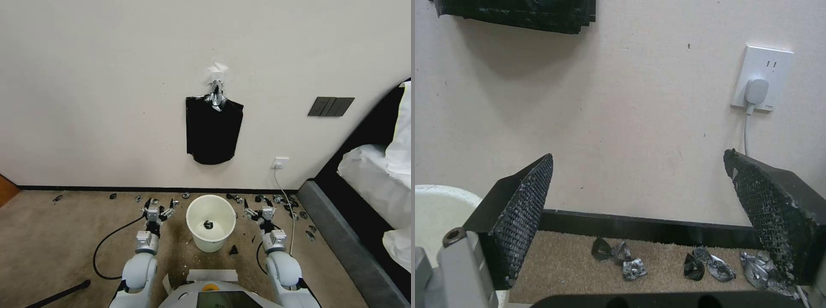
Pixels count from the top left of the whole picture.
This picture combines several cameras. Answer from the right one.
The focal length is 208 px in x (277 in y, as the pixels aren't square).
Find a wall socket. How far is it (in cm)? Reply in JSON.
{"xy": [761, 77], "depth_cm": 41.6}
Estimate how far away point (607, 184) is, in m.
0.509
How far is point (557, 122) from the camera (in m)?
0.452
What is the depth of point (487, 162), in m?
0.494
